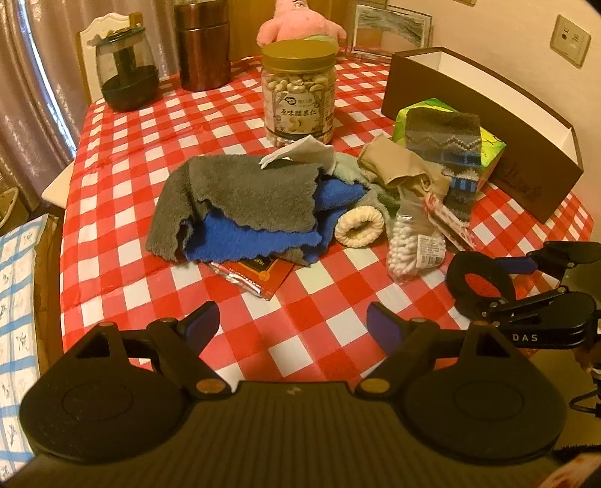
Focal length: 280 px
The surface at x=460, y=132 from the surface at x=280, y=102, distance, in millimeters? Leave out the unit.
214
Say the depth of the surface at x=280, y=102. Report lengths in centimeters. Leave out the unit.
31.7
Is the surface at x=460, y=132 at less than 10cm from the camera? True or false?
False
